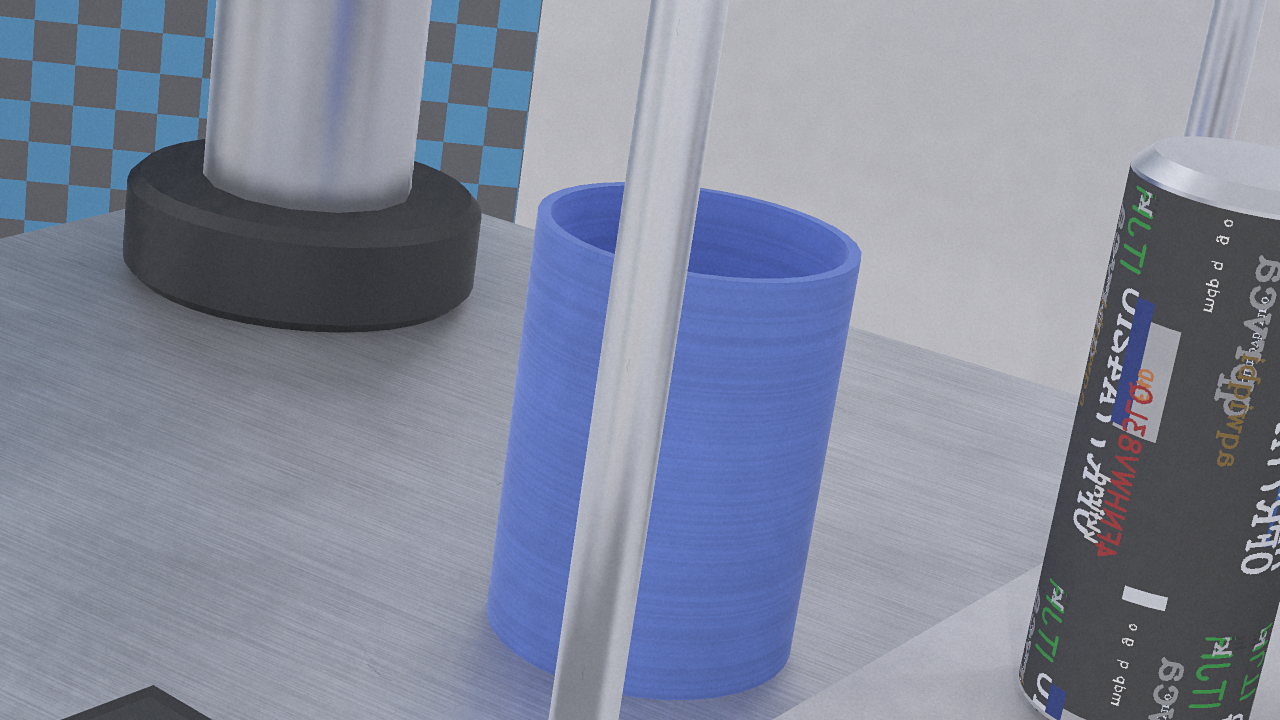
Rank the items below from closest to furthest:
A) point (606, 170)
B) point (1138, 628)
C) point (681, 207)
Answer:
point (681, 207), point (1138, 628), point (606, 170)

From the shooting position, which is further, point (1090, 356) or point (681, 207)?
point (1090, 356)

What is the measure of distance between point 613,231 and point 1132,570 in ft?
0.523

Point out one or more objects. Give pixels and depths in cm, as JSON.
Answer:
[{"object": "mug", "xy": [712, 441], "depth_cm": 51.1}]

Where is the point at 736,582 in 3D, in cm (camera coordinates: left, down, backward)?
(-2.3, 5.2, -52.7)

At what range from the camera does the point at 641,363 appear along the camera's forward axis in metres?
0.398

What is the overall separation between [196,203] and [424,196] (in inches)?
3.33

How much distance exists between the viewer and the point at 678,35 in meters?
0.379

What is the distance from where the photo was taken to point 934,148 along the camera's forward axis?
99.5 cm

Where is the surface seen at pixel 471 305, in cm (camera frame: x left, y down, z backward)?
(6.0, -1.9, -78.9)

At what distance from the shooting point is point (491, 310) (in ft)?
2.582

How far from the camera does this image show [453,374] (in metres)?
0.721

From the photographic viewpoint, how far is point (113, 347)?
70.1 centimetres

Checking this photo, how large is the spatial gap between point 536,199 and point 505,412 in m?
0.422

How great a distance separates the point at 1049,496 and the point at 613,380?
323mm

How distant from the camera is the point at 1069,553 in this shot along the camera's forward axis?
0.499 m

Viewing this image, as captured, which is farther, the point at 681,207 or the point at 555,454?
the point at 555,454

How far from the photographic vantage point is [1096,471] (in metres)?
0.489
